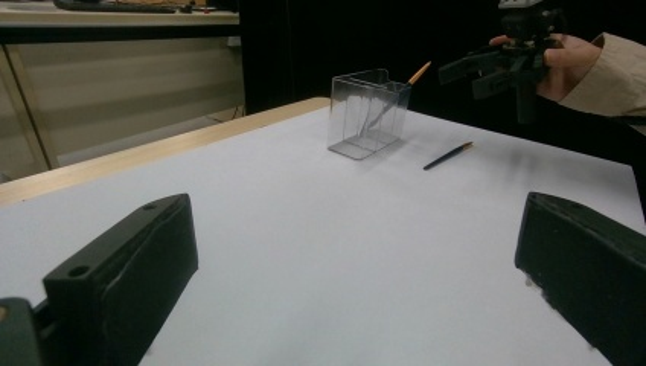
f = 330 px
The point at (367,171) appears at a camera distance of 42.6 cm.
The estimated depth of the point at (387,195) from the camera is 37.7 cm.
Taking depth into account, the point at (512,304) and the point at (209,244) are 24.7 cm apart.
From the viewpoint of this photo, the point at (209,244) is 28.1 cm away.
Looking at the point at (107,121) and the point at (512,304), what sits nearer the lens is the point at (512,304).
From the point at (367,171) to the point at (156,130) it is 148.7 cm.
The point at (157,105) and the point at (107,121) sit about 24.0 cm from each other.
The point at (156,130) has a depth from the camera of 160.7 cm.
